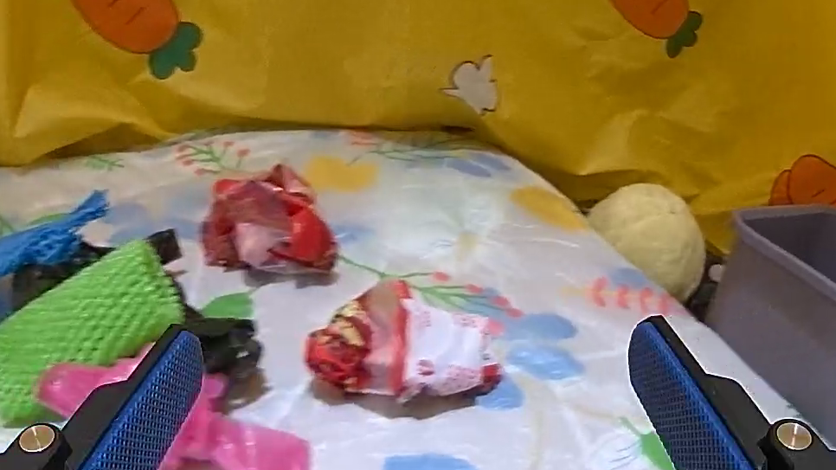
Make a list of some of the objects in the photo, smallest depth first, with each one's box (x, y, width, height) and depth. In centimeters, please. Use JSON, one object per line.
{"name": "red white candy wrapper", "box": [305, 280, 196, 122], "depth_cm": 24.0}
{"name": "red crumpled wrapper", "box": [202, 164, 136, 110], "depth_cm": 31.4}
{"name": "cream plush ball", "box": [588, 183, 117, 118], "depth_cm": 47.4}

